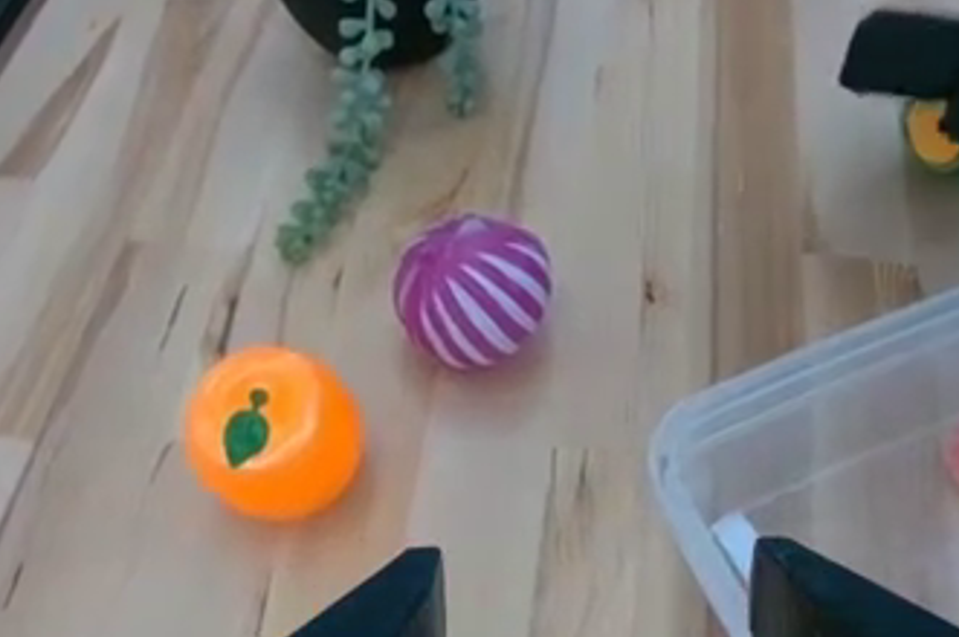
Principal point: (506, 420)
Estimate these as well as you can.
### Give me the position of the striped ball, taking the gripper's closed fingertip point as the reference, in m along the camera axes (x right, y down, z forward).
-0.020, -0.071, 0.194

